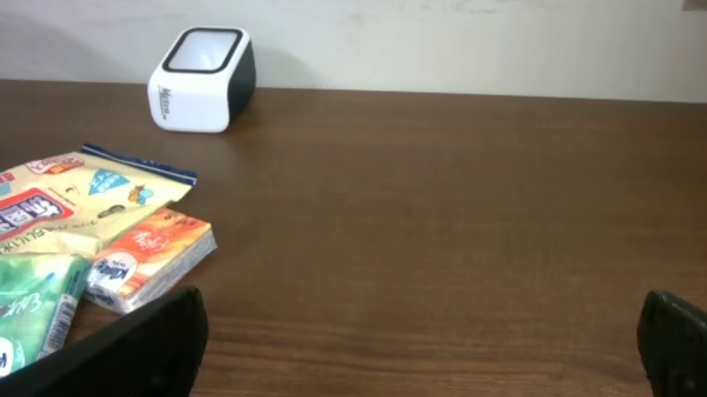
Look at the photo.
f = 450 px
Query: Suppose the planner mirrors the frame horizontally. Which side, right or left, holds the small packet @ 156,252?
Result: Right.
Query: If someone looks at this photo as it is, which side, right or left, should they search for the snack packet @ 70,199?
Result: Left.
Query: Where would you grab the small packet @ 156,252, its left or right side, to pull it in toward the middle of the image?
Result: Right.
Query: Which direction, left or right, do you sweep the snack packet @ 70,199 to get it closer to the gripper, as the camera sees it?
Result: Right.
